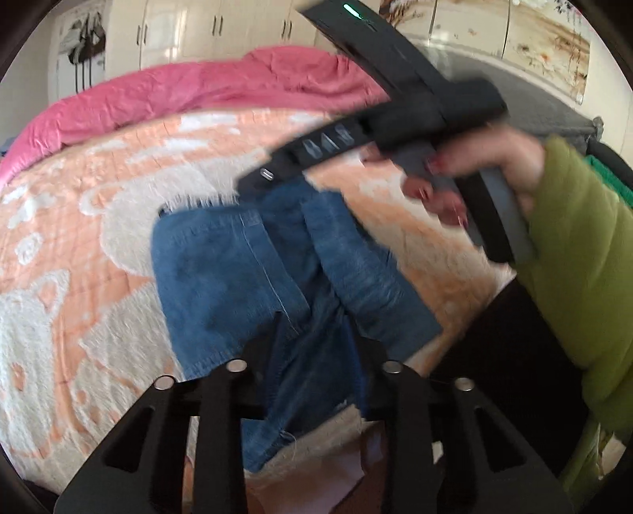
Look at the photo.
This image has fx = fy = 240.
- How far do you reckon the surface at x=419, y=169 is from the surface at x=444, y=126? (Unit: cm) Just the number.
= 4.2
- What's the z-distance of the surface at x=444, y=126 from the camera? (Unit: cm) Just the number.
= 8.3
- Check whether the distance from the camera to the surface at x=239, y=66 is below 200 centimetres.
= yes
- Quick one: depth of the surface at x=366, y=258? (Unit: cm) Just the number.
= 13.7
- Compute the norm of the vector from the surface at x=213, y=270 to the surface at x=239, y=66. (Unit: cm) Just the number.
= 95.4
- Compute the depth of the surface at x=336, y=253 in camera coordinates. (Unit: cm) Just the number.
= 13.8
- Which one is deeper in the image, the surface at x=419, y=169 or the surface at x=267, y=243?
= surface at x=267, y=243
